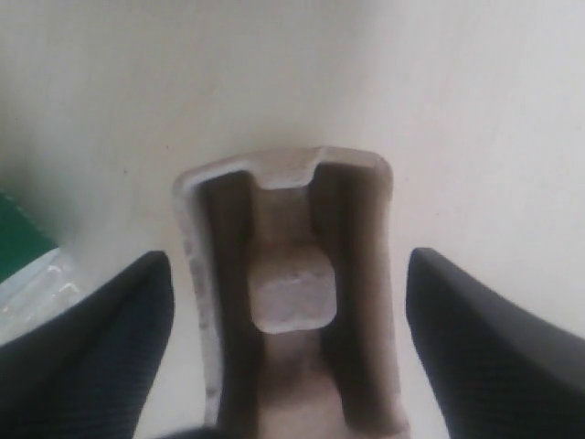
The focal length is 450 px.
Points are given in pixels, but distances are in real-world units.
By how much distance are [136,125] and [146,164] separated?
0.049 ft

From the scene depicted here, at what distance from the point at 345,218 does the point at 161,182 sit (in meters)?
0.072

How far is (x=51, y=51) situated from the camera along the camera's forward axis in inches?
6.54

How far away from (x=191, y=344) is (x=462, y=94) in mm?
147

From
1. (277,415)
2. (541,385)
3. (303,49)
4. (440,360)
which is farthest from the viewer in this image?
(303,49)

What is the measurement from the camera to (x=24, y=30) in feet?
0.541

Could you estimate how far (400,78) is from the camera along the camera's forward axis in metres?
0.177

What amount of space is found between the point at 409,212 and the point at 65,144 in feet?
0.445

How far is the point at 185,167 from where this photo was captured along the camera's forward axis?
174mm

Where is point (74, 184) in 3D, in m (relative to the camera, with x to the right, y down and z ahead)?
(-0.082, -0.006, 0.171)

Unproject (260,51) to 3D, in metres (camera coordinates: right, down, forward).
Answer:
(-0.012, -0.056, 0.172)

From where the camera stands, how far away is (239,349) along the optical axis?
0.502 ft

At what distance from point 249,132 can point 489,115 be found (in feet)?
0.315

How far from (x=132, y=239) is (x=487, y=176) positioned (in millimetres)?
144

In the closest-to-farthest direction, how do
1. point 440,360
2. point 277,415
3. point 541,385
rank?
point 541,385
point 440,360
point 277,415

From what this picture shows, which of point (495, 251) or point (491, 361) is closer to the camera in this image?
point (491, 361)

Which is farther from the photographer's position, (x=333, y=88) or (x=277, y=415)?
(x=333, y=88)

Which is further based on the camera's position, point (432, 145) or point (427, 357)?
point (432, 145)

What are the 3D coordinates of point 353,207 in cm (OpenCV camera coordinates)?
(2.2, 0.3, 16.2)

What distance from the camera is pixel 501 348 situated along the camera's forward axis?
0.070 m

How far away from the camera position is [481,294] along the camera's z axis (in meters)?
0.090

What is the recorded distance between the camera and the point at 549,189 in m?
0.187

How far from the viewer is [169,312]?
0.123 metres
